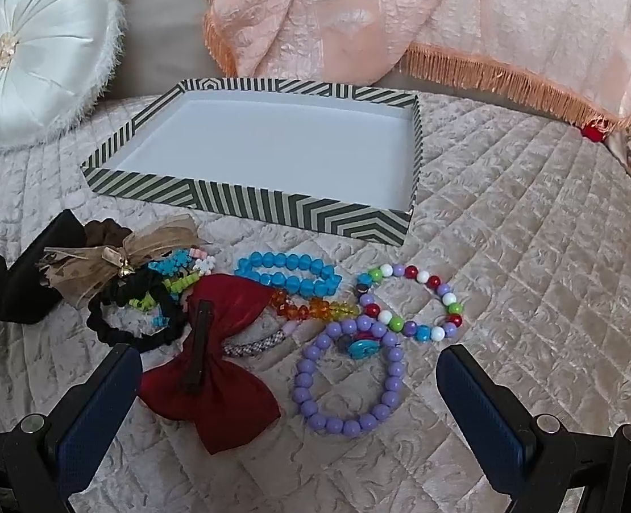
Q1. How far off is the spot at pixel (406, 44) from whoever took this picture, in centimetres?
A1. 41.9 cm.

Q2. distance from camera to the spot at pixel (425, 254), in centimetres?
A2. 26.8 cm.

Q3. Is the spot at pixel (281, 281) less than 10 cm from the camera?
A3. Nope.

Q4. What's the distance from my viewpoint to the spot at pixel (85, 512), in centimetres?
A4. 13.1 cm.

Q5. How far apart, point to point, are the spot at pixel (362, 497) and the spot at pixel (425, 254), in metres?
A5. 0.182 m.

